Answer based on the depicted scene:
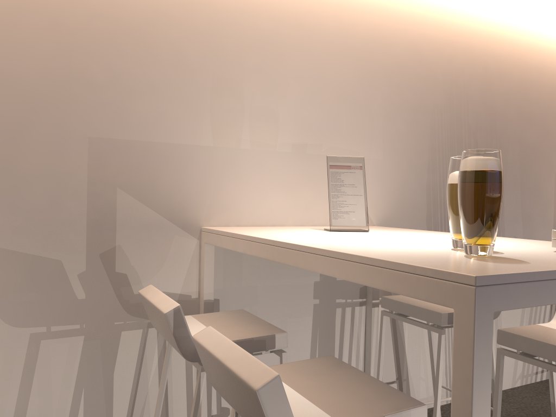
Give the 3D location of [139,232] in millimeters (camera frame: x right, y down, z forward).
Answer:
(-589, 101, 2054)

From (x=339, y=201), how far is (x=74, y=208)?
109cm

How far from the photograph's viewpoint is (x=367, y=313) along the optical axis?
8.60ft

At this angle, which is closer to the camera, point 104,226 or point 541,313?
point 104,226

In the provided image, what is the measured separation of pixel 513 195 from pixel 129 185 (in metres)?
2.47

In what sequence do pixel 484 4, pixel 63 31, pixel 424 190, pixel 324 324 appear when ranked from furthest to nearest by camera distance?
1. pixel 484 4
2. pixel 424 190
3. pixel 324 324
4. pixel 63 31

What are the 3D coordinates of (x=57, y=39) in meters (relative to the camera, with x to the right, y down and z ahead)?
(-0.87, -0.66, 1.89)

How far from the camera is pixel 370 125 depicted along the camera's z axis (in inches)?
103

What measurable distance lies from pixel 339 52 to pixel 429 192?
97 centimetres

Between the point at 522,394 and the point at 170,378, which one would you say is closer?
the point at 170,378

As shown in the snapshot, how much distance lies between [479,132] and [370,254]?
7.22ft

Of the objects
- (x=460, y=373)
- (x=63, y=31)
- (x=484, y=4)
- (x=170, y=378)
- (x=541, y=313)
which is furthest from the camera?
(x=541, y=313)

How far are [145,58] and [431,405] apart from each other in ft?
8.16

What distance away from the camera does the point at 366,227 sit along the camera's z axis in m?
2.07

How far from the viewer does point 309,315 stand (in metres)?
2.46

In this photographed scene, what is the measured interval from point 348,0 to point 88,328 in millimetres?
2031

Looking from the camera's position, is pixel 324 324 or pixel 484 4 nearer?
pixel 324 324

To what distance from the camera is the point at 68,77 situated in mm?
1909

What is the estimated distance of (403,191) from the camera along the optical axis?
8.97 ft

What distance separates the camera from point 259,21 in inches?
90.2

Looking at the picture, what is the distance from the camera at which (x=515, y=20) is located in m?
3.14

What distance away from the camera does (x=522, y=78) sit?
319 centimetres

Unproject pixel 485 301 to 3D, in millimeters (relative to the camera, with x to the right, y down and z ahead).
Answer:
(374, 167, 868)
